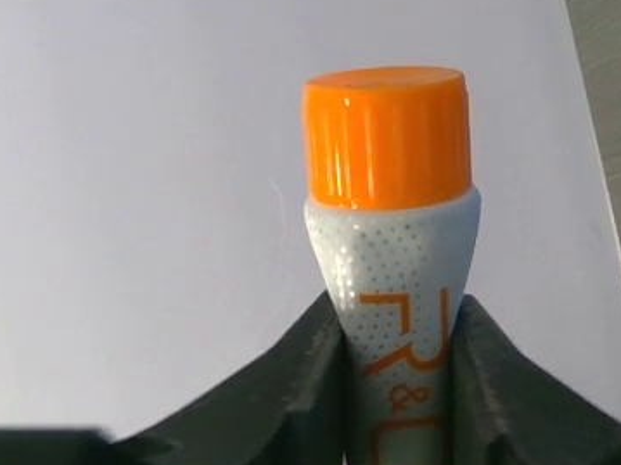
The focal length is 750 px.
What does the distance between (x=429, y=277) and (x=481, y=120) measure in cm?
65.8

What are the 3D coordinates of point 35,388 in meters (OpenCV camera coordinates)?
(-0.249, 0.143, 0.728)

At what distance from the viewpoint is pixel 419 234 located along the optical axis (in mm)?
113

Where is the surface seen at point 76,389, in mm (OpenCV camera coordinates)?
(-212, 146, 729)

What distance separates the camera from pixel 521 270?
74.4 cm

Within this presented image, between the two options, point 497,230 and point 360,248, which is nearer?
point 360,248

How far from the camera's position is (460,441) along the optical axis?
4.61 inches

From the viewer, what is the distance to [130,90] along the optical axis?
0.730m

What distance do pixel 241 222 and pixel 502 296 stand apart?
270mm

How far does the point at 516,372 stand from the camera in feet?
0.319

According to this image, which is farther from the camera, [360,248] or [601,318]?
[601,318]

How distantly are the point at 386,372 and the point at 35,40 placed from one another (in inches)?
27.21

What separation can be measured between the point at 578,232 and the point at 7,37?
1.903 ft

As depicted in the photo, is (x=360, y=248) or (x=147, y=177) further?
(x=147, y=177)

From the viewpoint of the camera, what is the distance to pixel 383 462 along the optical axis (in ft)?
0.410

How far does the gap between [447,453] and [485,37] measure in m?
0.678

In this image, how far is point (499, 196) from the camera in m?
0.743

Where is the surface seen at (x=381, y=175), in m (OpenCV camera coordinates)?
(0.011, -0.009, 0.111)

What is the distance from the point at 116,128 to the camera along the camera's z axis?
72.9 centimetres

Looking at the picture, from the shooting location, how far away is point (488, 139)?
74.2cm

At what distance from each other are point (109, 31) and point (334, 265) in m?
0.667
